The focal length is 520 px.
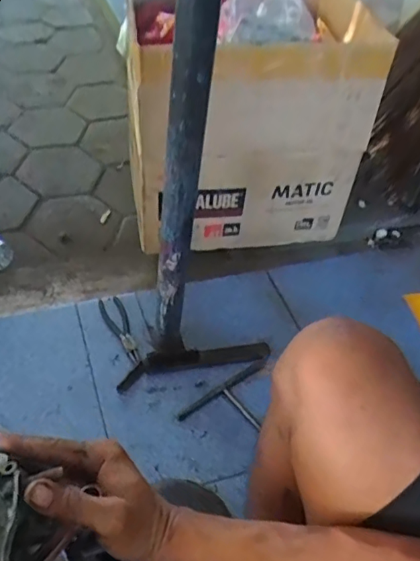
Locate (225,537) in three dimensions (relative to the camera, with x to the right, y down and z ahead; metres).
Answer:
(0.011, 0.183, 0.368)

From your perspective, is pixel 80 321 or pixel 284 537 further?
pixel 80 321

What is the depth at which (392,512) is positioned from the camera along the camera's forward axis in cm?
37.4

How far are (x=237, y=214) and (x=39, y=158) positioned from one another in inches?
23.03

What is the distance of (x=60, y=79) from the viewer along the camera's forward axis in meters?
1.541

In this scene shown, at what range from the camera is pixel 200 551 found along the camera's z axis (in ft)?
1.195

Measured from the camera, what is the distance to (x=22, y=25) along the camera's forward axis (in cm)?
168.2

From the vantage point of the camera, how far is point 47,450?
369mm

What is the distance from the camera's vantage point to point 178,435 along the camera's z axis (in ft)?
2.698

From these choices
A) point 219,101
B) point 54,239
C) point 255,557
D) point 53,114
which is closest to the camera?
point 255,557

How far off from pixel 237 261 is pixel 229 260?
0.059 ft

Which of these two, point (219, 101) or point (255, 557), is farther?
point (219, 101)

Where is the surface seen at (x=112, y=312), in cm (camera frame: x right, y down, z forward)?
(-18.2, 6.0, 96.3)

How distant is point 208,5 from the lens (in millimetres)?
516

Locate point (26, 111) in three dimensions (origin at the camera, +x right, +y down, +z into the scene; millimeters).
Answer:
(-498, -456, 1409)

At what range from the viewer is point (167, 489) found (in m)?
0.716

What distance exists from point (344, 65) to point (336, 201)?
0.277 metres

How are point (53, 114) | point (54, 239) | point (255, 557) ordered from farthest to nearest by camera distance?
1. point (53, 114)
2. point (54, 239)
3. point (255, 557)

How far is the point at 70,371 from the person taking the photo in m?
0.871

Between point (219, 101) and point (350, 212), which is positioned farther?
point (350, 212)

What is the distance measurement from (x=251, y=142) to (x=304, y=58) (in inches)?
6.21

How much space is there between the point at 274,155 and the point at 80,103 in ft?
2.424

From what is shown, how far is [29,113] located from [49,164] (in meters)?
0.227
